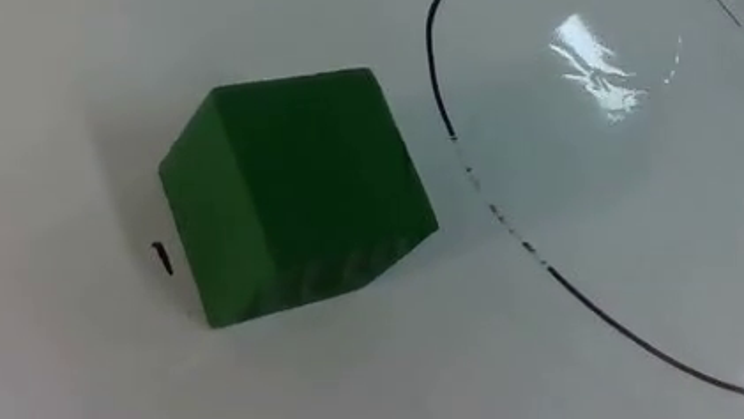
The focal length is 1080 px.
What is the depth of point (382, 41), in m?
0.37
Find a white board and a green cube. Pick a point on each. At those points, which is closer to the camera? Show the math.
White board: at (57, 2), depth ≈ 32.3 cm
Green cube: at (296, 197), depth ≈ 26.4 cm
Depths: 26.4 < 32.3
Closer: green cube
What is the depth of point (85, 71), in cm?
31.6
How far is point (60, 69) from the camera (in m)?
0.31
